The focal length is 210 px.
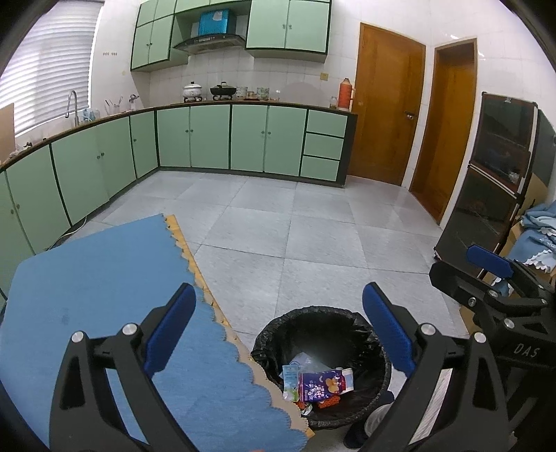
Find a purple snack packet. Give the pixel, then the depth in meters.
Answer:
[321, 382], 0.475 meters

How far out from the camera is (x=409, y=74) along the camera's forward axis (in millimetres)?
1739

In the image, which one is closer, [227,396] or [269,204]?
[227,396]

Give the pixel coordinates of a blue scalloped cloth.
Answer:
(94,278)

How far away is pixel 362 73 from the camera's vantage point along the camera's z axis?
73.46 inches

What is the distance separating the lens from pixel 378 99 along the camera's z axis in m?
2.015

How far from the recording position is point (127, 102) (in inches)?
69.26

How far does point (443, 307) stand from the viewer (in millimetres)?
883

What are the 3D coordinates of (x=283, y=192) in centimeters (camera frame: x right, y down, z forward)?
(3.0, -31.4, 187.4)

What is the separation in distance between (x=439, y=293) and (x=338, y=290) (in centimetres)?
67.2

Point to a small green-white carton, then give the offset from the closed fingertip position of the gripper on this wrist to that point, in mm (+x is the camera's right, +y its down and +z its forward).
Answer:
(289, 377), offset (27, 377, 355)

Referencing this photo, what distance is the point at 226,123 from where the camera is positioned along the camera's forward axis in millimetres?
1873

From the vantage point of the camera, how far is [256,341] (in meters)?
0.442

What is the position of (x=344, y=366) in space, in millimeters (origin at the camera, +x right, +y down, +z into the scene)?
(197, 422, 532)

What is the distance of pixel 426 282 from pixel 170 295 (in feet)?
4.362

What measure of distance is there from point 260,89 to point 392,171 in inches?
75.75

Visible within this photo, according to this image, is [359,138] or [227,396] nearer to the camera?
[227,396]

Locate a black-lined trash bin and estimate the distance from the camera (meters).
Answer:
(315,318), 0.543 meters

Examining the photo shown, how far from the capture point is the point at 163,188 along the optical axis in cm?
179.1

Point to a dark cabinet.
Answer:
(487,195)

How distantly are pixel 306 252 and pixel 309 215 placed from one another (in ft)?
1.440

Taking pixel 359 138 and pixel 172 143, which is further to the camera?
pixel 359 138
